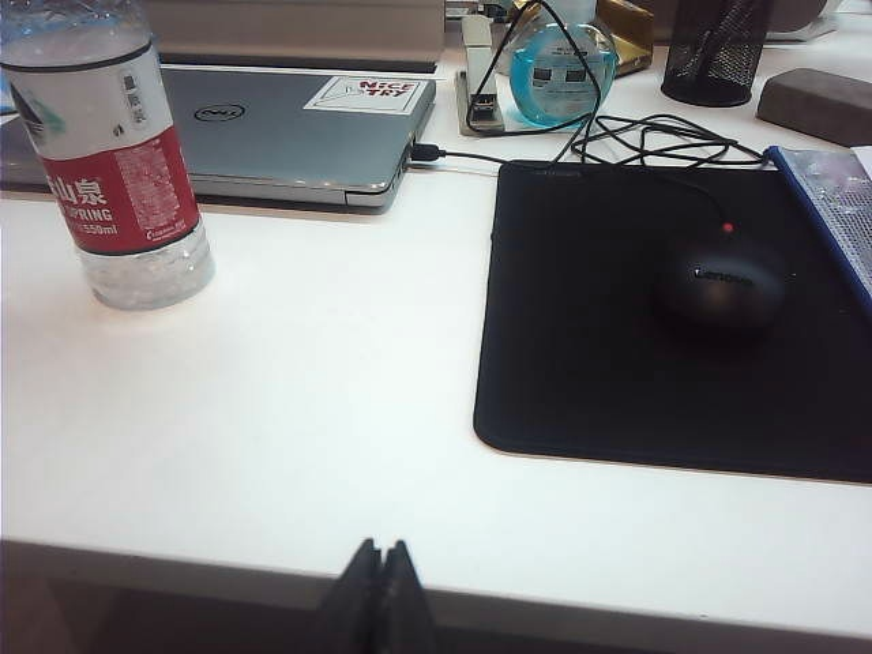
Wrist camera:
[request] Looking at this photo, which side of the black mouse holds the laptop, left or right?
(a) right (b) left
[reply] (b)
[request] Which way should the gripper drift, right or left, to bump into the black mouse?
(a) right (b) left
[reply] (a)
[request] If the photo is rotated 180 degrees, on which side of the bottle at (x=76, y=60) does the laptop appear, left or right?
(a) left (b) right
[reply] (a)
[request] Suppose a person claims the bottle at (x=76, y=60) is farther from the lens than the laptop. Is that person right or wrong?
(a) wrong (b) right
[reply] (a)
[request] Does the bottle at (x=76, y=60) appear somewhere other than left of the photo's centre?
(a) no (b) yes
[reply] (a)
